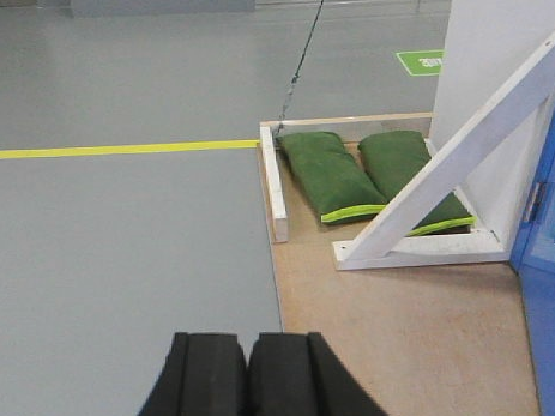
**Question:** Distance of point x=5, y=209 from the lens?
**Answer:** Approximately 170.7 centimeters.

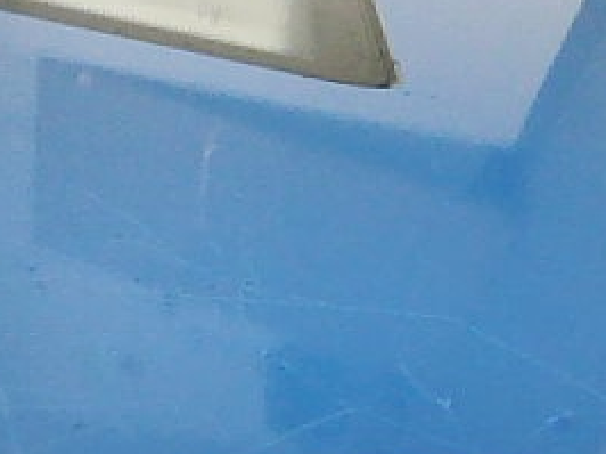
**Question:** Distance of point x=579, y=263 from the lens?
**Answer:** Approximately 27.4 centimeters.

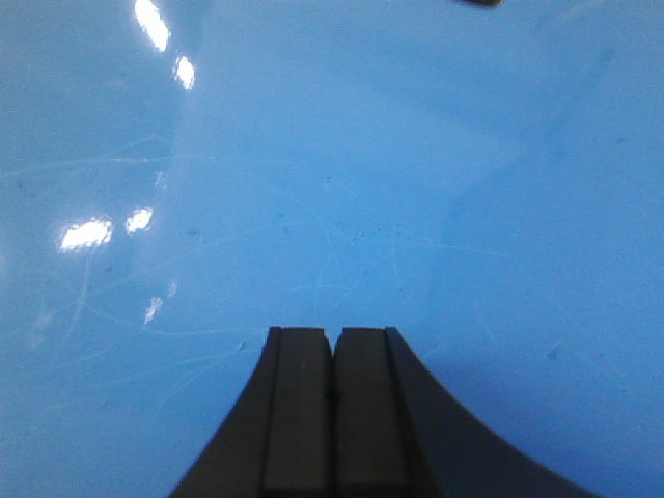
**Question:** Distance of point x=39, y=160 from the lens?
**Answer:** Approximately 19.6 centimeters.

